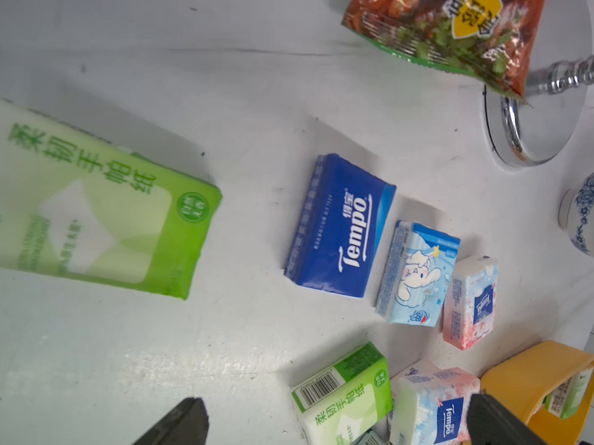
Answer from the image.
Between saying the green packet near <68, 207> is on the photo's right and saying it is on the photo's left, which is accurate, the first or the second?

the second

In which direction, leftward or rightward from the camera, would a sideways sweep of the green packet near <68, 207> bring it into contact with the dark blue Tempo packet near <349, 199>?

rightward

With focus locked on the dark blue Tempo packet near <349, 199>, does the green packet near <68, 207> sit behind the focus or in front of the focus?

in front of the focus

